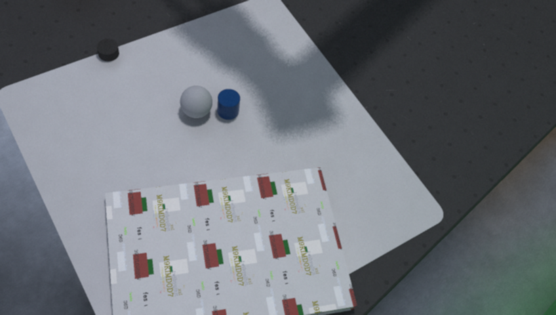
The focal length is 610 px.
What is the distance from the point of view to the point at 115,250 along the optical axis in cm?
62.7

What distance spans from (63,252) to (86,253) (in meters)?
0.80

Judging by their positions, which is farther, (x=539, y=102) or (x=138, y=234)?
(x=539, y=102)

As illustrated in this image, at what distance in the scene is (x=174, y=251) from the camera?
0.63 m

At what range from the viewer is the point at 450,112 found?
2.572 ft

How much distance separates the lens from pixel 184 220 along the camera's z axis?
65.2 centimetres

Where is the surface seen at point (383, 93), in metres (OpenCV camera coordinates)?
(0.136, -0.082, 0.788)

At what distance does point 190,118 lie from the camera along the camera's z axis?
73.4 centimetres

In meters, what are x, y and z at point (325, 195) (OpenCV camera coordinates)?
(0.053, 0.043, 0.686)

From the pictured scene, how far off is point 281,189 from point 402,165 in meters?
0.16

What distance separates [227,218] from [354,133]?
0.649 ft

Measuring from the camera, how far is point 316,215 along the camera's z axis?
2.207ft

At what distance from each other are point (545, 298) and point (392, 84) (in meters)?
0.91

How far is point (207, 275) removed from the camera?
624 millimetres

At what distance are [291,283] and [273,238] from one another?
0.05 meters

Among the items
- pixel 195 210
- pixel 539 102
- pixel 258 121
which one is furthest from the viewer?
pixel 539 102

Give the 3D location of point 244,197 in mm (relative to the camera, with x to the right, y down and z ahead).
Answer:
(-37, 44, 674)

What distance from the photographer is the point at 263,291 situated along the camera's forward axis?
622 millimetres

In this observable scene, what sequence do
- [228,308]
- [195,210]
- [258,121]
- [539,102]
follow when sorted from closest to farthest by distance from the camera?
[228,308] < [195,210] < [258,121] < [539,102]

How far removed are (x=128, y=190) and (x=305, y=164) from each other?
0.20m

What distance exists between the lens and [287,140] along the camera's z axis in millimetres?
734

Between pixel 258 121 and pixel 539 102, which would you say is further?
pixel 539 102
